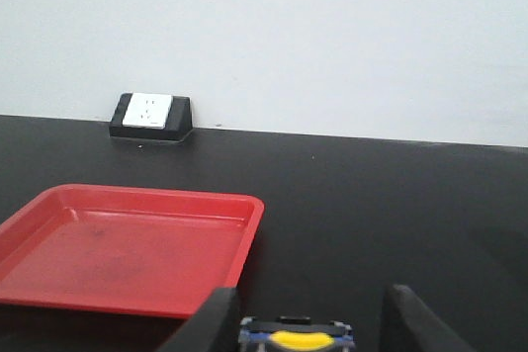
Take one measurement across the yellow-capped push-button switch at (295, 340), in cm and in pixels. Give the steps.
True span: about 1.5 cm
Edges: (271, 339), (333, 342)
Apparent span = sqrt((333 - 271)^2 + (342 - 339)^2) = 62 px
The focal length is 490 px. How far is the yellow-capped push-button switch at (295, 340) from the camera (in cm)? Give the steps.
Distance from the camera = focal length * true span / apparent span = 490 * 1.5 / 62 = 11.9 cm
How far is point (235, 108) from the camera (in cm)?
106.5
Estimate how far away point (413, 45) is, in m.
0.966
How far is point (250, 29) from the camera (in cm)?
98.2
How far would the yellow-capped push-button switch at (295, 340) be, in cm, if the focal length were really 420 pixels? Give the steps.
Distance from the camera = focal length * true span / apparent span = 420 * 1.5 / 62 = 10.2 cm
